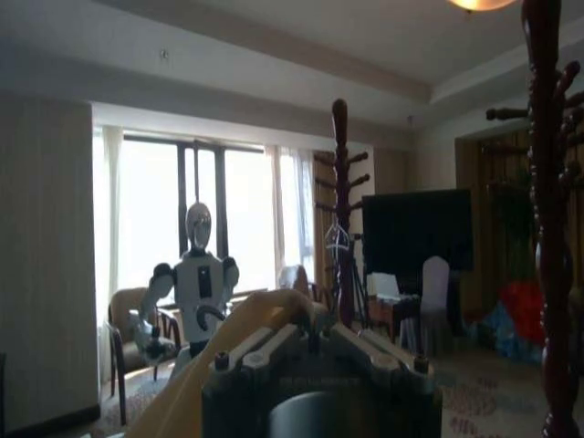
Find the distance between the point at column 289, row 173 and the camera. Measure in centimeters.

537 cm.

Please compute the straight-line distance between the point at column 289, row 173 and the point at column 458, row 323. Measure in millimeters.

3298 mm.

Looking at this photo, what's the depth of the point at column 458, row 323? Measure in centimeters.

451 cm.

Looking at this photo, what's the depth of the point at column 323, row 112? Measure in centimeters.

440 cm.

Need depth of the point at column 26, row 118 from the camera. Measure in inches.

106 in.

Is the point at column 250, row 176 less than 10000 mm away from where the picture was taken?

Yep.

